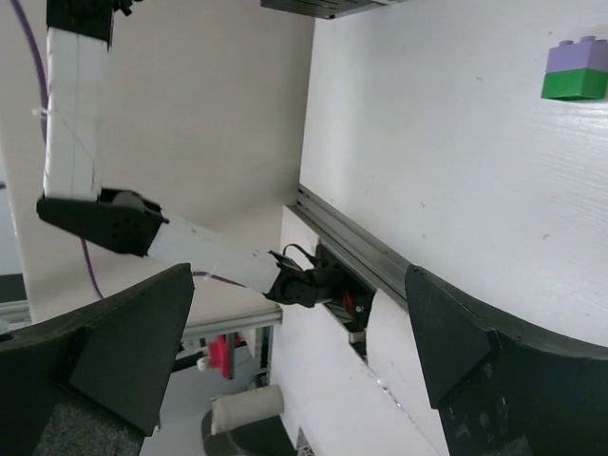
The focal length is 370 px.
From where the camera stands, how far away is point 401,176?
0.518 meters

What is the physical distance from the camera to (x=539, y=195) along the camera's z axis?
340 millimetres

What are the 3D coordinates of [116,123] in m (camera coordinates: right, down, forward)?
(-0.368, -0.192, 0.695)

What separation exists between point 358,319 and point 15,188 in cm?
65.1

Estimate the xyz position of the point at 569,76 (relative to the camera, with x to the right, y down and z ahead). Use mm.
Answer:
(197, -114, 282)

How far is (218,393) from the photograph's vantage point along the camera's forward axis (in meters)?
2.824

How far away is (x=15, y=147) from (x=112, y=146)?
0.150 metres

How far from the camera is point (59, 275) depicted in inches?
29.45

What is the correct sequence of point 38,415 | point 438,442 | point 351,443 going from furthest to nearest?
point 351,443
point 438,442
point 38,415

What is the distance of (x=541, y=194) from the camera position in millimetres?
339

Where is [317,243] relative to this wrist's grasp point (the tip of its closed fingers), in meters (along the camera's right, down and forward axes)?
(0.017, 0.018, 0.603)

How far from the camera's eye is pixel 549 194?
33.1 centimetres

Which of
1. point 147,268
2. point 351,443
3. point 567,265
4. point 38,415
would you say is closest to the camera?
point 38,415

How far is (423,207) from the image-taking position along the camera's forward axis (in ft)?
1.578

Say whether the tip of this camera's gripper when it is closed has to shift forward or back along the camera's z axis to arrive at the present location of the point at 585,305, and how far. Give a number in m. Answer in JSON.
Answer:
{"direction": "forward", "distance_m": 0.160}

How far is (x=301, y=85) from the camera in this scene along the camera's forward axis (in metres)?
0.808

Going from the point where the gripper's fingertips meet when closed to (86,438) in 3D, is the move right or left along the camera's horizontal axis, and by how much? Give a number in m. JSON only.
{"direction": "left", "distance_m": 0.044}

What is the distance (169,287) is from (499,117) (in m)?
0.364

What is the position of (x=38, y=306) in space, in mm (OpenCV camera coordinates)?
(-559, 166, 752)

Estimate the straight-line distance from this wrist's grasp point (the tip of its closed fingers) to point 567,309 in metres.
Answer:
0.293

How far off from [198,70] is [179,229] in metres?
0.380

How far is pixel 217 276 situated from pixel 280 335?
52.5 centimetres

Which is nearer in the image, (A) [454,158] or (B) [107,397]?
(B) [107,397]

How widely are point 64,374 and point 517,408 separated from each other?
8.8 cm

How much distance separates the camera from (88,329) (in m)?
0.083

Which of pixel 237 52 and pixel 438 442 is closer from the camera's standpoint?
pixel 438 442

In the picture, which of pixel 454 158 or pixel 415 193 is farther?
pixel 415 193
